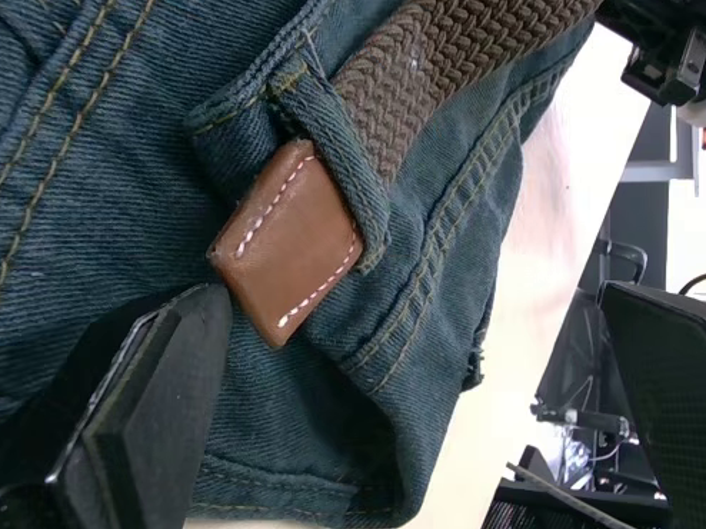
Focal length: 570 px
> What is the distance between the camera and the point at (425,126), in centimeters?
Around 15.7 centimeters
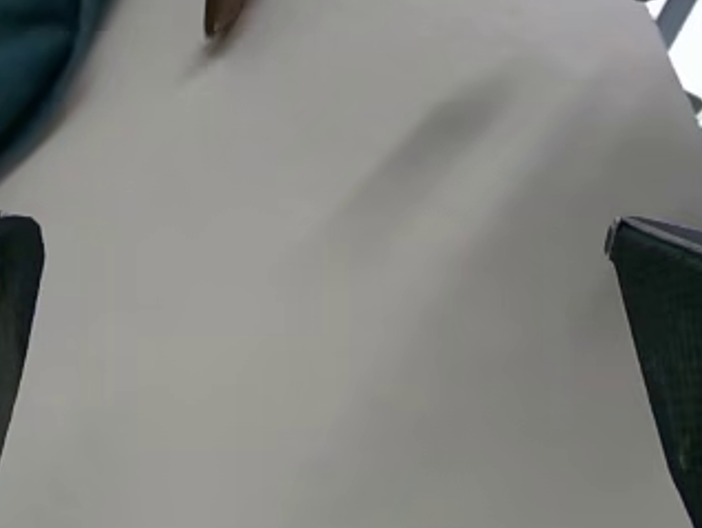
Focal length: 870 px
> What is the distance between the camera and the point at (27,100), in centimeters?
Around 27.4 centimeters
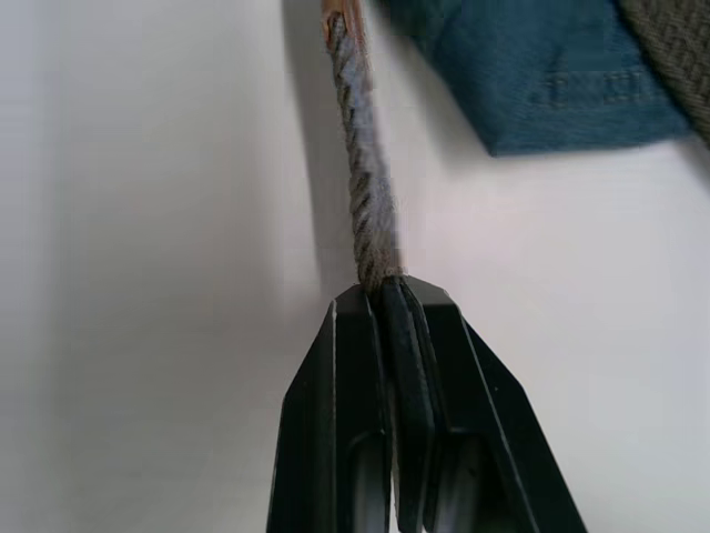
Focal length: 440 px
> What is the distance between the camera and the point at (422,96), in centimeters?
Around 13.0 centimeters
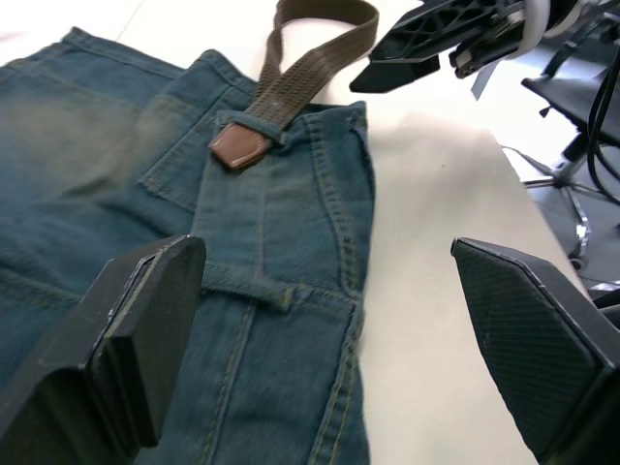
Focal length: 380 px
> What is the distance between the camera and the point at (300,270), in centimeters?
Around 22.4 centimeters
